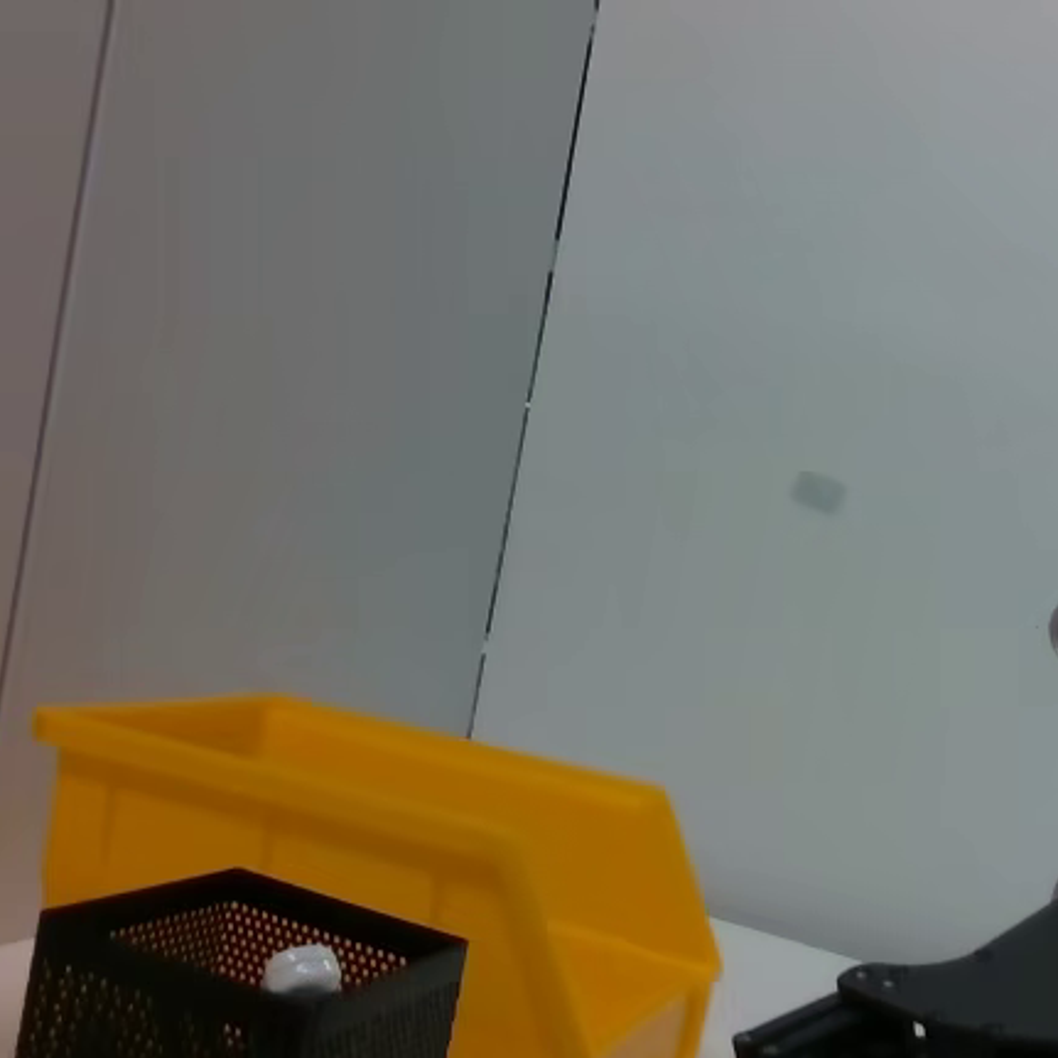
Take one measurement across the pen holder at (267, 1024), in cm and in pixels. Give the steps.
True size ≈ 9.6 cm
Edges: (23, 1024), (450, 1024)
Size in pixels = 450 - 23 = 427 px
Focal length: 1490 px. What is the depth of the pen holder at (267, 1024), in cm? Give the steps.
Depth = focal length · true size / size in pixels = 1490 · 9.6 / 427 = 33.5 cm
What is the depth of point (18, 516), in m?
0.598
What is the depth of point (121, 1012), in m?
0.320
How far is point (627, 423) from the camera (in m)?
0.950
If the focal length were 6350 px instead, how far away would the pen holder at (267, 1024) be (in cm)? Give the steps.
Depth = focal length · true size / size in pixels = 6350 · 9.6 / 427 = 142.8 cm
